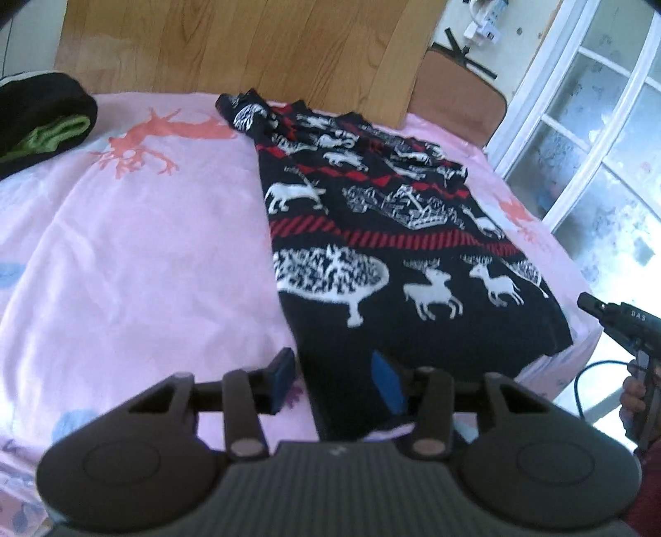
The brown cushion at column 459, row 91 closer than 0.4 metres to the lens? No.
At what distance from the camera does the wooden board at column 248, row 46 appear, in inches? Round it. Looks like 16 inches.
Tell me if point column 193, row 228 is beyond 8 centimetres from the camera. Yes.
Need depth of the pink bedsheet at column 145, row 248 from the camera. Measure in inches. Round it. Maybe 7 inches.
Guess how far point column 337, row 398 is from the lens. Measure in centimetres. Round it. Around 14 centimetres.
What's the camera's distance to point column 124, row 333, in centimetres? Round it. It's about 13 centimetres away.
